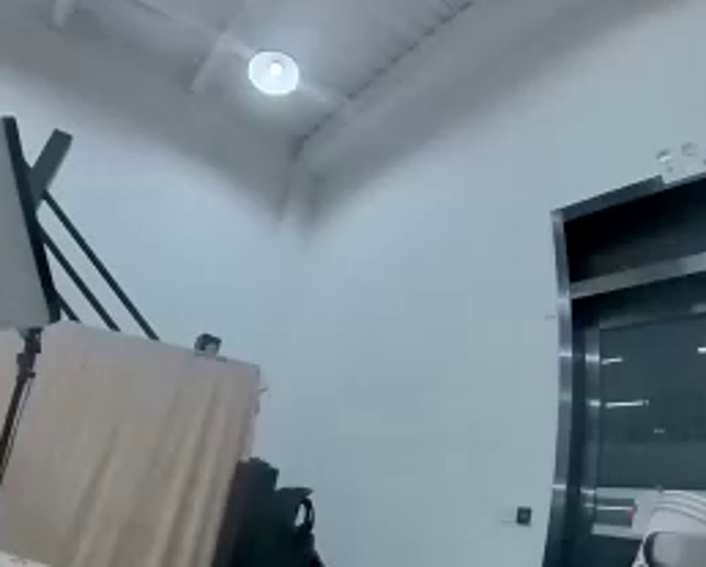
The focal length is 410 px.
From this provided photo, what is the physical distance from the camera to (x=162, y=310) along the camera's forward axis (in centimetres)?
355.1

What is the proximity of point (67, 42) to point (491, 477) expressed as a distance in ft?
19.194

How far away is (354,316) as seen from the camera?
378.4cm

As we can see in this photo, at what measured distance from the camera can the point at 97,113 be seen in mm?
3893

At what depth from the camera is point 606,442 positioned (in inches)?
77.95

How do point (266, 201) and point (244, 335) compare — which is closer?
point (244, 335)

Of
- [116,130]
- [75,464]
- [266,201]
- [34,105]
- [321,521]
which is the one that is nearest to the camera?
[75,464]

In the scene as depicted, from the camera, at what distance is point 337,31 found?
4.541 m

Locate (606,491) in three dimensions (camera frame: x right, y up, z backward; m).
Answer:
(1.331, -0.942, -1.839)

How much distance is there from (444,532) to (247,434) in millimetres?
1363

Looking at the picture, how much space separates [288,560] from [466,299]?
7.466 ft

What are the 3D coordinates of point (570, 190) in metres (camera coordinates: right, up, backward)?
(1.411, 0.644, -2.759)

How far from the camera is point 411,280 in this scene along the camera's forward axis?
3.459 meters

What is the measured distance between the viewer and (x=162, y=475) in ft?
5.249

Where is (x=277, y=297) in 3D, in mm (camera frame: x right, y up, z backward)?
(-812, -134, -4538)

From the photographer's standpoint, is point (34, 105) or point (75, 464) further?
point (34, 105)

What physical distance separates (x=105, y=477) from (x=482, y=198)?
124.14 inches

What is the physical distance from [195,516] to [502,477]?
167.6 cm

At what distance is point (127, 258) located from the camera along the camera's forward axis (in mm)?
3507

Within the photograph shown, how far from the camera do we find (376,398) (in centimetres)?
311.3

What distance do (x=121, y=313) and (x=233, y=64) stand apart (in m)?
3.558

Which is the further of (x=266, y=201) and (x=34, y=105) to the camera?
(x=266, y=201)

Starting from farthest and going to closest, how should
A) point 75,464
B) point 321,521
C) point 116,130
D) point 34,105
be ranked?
point 116,130 > point 34,105 > point 321,521 > point 75,464
